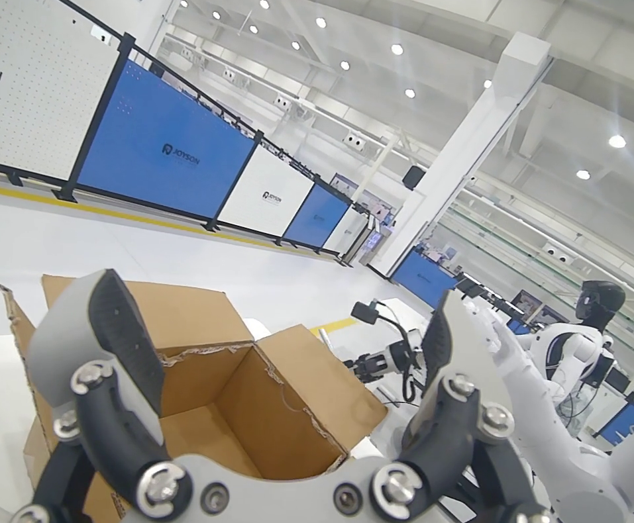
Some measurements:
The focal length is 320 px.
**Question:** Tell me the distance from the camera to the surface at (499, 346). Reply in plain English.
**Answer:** Somewhere near 1.7 ft.

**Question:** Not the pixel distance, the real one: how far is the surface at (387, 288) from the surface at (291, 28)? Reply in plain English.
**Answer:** About 22.8 ft, straight-line.

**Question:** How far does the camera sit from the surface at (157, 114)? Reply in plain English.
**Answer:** It's 7.7 ft away.

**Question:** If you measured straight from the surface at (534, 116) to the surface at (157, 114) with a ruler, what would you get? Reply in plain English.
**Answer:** Roughly 25.2 ft.

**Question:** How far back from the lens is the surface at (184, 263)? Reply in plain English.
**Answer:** Looks like 7.9 ft.

